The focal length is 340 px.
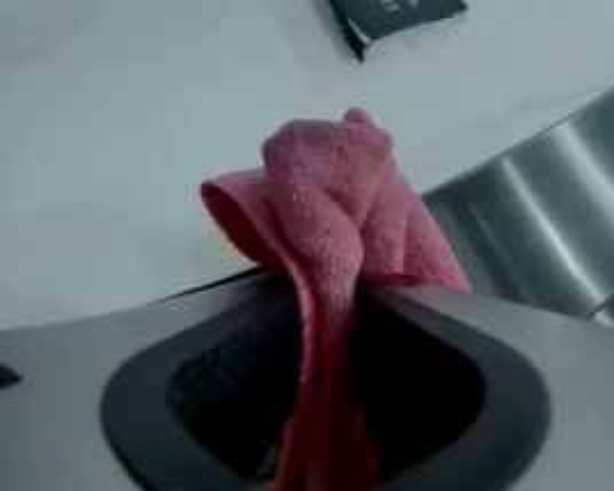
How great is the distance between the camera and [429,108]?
0.592ft

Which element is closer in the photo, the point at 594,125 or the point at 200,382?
the point at 200,382

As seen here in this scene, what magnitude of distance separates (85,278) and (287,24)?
212mm

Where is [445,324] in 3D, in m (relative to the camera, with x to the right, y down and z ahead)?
(0.032, 0.020, 0.083)

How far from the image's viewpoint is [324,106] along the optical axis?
0.192m

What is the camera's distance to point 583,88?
0.538 feet

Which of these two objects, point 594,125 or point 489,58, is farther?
point 489,58

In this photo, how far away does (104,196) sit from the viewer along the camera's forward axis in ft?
0.657

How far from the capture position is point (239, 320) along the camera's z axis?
0.282ft

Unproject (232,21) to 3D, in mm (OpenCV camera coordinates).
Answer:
(-61, -163, 219)

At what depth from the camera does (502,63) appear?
17.7 cm

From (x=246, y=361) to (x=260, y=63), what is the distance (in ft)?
0.621

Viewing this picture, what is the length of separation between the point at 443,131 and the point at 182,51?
0.639 feet

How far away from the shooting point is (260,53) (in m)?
0.207

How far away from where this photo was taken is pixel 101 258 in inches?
7.54

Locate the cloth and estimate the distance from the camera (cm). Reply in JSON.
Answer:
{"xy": [335, 198], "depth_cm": 10.1}

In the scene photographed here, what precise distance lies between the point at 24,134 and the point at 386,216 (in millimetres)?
283

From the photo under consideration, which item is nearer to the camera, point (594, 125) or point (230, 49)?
point (594, 125)
